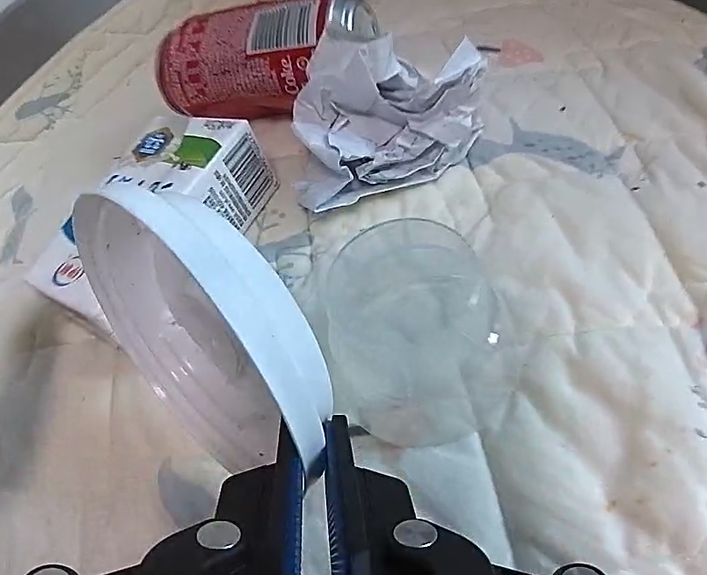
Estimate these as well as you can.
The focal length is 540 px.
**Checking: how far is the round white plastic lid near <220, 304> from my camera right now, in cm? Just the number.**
9.4

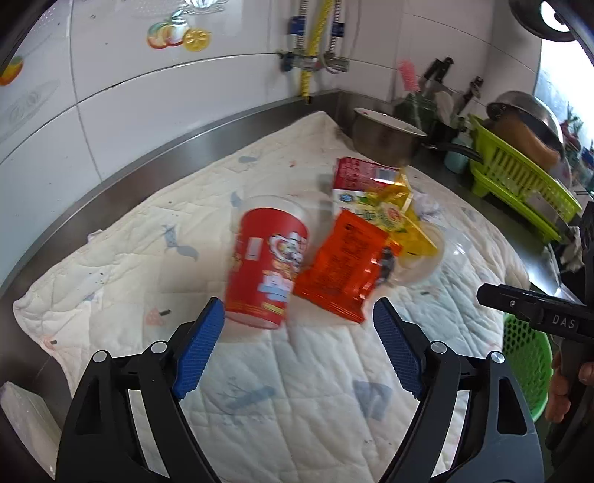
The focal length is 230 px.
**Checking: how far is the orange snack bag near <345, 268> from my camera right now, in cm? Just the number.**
22.6

